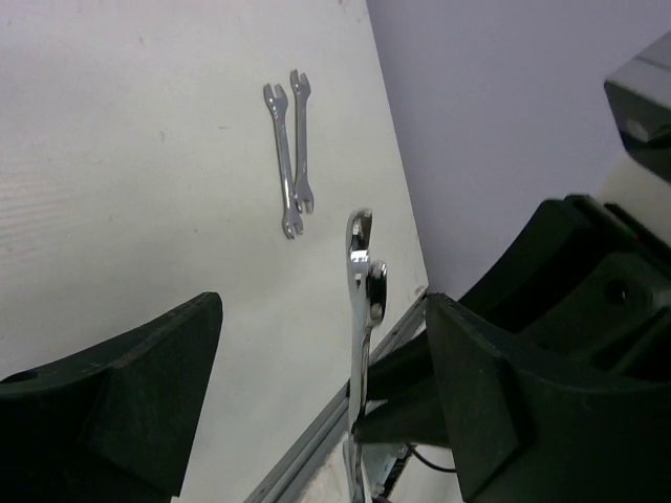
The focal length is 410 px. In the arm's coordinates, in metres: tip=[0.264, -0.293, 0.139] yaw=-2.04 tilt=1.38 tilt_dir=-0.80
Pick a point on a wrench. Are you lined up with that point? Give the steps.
Wrench: at (291, 224)
Where the gripper would land if it went straight down: (99, 330)
Error right in the picture: about 0.159 m
Error up in the picture: about 0.115 m
Picture right, in the arm's axes = (cos(yaw), sin(yaw)) = (cos(-2.04), sin(-2.04)) = (-0.452, -0.892)
Picture up, in the arm's axes = (-sin(yaw), cos(yaw)) = (0.892, -0.452)
Move = error right * picture right + error up * picture up = 0.159 * (-0.452, -0.892) + 0.115 * (0.892, -0.452) = (0.031, -0.194) m
New position = tip + move = (0.264, -0.293) + (0.031, -0.194) = (0.295, -0.487) m
Distance to move = sqrt(0.031^2 + (-0.194)^2) = 0.196 m
Lined up (within 0.02 m)? 0.196 >= 0.02, so no
